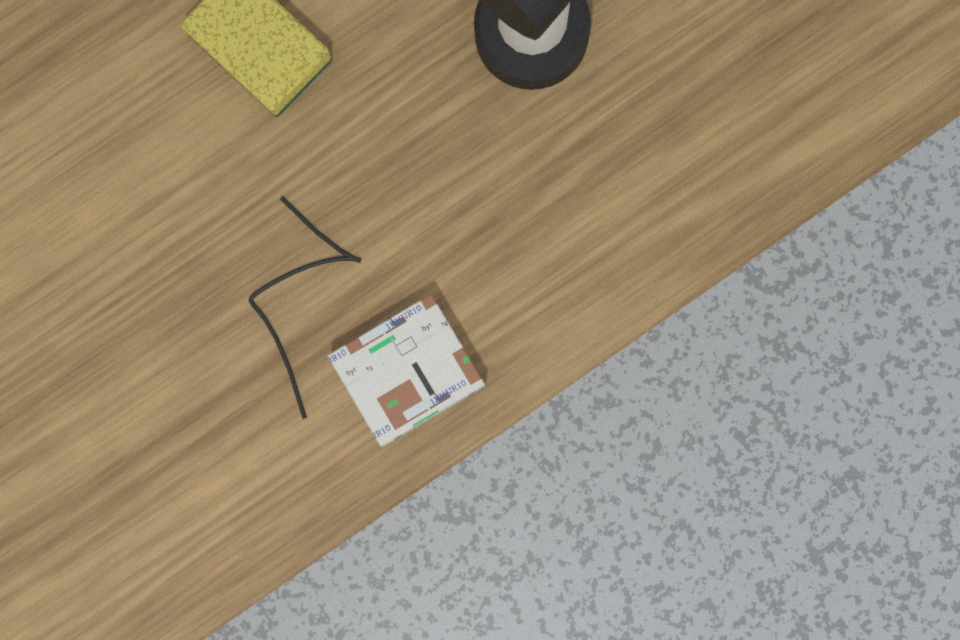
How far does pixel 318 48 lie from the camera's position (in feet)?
3.38

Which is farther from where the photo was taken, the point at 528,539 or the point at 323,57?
the point at 528,539

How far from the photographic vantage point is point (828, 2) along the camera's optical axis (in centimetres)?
105.3

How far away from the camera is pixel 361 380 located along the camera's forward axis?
1007 millimetres

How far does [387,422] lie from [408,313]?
76 millimetres

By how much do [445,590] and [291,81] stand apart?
87.9cm

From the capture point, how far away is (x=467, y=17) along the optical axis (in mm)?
1057

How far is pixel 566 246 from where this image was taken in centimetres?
104.1

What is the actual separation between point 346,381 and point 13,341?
24.4cm

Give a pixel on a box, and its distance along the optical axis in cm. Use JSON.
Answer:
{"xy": [406, 370], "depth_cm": 100.7}

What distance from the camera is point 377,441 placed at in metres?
1.03

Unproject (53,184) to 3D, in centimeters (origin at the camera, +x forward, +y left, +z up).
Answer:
(105.1, 30.6, 9.7)

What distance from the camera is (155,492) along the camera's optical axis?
1031mm

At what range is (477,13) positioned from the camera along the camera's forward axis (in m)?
1.02

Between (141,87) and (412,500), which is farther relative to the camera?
(412,500)

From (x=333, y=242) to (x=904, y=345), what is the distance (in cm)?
95.7

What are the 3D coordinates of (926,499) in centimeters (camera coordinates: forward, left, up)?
(175.3, -53.3, -21.4)

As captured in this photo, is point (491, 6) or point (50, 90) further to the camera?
point (50, 90)
